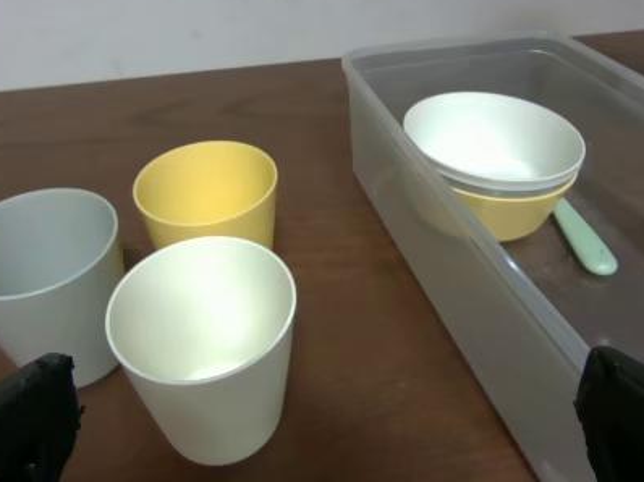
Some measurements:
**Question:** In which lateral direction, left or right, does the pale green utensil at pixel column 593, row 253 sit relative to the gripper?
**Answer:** The answer is right.

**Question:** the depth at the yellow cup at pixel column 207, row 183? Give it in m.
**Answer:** The yellow cup at pixel column 207, row 183 sits about 0.316 meters away.

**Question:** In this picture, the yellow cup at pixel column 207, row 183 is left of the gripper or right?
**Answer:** The yellow cup at pixel column 207, row 183? left.

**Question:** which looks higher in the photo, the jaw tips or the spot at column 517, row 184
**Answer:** The spot at column 517, row 184 is higher in the photo.

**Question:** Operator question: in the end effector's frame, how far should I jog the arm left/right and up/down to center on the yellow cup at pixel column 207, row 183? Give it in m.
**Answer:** To center the yellow cup at pixel column 207, row 183 on the tool axis, the gripper moves 0.066 meters left and 0.062 meters down.

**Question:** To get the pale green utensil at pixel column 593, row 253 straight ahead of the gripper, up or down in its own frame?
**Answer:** To aim directly at the pale green utensil at pixel column 593, row 253, the end effector must shift, in its own frame, down.

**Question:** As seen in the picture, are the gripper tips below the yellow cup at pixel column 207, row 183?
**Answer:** Yes.

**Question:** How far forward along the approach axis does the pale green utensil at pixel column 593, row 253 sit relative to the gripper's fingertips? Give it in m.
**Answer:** Still 0.216 meters.

